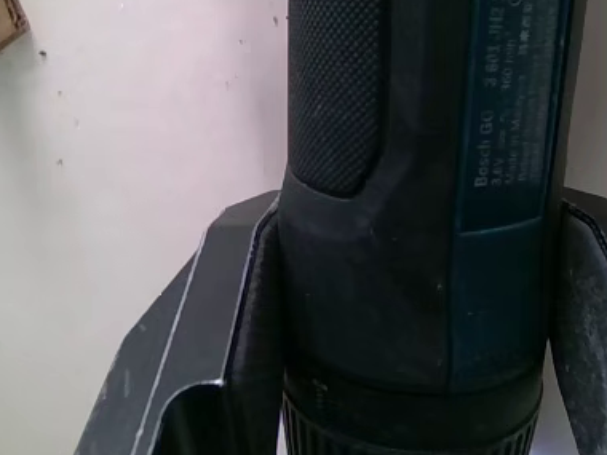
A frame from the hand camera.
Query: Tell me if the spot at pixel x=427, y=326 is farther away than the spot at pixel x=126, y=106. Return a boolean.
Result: False
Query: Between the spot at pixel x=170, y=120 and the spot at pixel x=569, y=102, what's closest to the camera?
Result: The spot at pixel x=569, y=102.
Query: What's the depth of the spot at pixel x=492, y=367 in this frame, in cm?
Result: 7.6 centimetres.
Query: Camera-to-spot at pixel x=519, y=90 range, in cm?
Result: 6.3 centimetres.
